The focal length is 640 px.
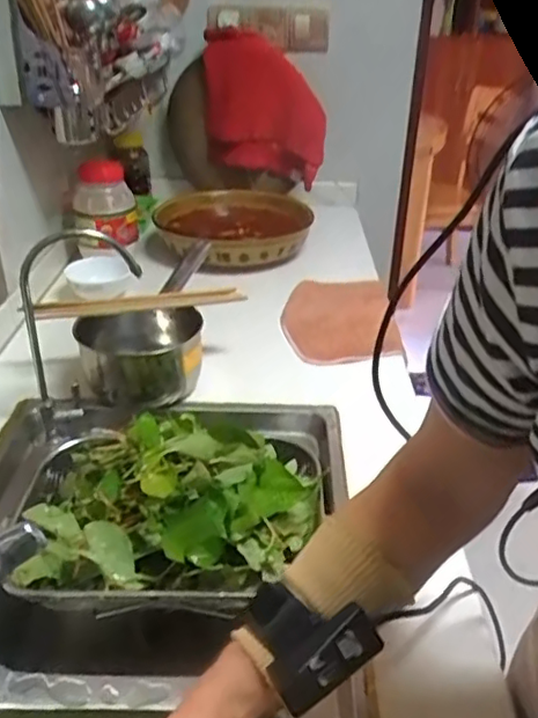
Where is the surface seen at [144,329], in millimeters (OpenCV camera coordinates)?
(-177, -42, 914)

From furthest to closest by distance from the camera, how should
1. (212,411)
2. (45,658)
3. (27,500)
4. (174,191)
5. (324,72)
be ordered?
(174,191) > (324,72) > (212,411) > (27,500) > (45,658)

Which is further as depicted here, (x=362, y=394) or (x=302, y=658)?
(x=362, y=394)

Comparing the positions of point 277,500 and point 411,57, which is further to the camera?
point 411,57

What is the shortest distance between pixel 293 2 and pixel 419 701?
4.453 ft

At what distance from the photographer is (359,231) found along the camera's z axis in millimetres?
1548

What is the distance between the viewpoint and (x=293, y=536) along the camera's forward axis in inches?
26.89

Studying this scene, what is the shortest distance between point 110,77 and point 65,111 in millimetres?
98

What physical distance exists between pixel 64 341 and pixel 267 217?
61.3 centimetres

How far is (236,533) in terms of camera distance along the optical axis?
0.649m

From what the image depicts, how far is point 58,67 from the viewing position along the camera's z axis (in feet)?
3.074

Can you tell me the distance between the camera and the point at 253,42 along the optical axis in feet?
4.298

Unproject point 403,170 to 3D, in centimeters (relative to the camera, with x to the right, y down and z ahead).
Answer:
(32.5, -45.5, 154.4)

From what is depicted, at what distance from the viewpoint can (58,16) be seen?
94.1 centimetres

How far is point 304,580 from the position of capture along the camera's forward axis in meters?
0.444

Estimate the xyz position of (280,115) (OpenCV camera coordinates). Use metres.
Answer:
(0.024, -0.512, 1.344)

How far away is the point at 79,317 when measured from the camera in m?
0.835

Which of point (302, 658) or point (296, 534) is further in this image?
point (296, 534)

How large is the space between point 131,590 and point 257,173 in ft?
3.213

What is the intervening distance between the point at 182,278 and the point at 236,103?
1.710 feet

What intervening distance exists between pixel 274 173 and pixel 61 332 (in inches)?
26.91

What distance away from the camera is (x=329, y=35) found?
4.511 feet

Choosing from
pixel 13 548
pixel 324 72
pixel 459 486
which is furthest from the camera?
pixel 324 72
